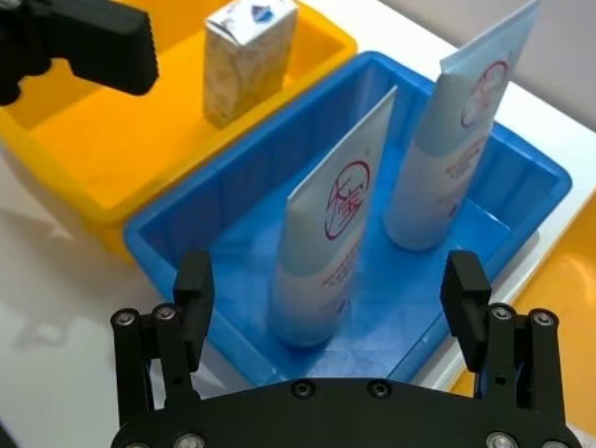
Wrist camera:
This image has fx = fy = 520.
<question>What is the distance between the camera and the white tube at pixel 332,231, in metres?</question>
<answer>Looks like 0.245 m.</answer>
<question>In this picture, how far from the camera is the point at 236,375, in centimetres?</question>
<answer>33.8 cm from the camera.</answer>
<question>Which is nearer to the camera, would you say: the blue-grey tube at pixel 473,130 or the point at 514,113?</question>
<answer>I'd say the blue-grey tube at pixel 473,130.</answer>
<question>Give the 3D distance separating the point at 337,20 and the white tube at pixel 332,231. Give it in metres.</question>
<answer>Somewhere around 0.377 m.</answer>
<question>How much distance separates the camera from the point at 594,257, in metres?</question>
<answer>0.376 m from the camera.</answer>
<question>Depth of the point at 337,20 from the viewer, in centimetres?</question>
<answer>Its depth is about 55.3 cm.</answer>
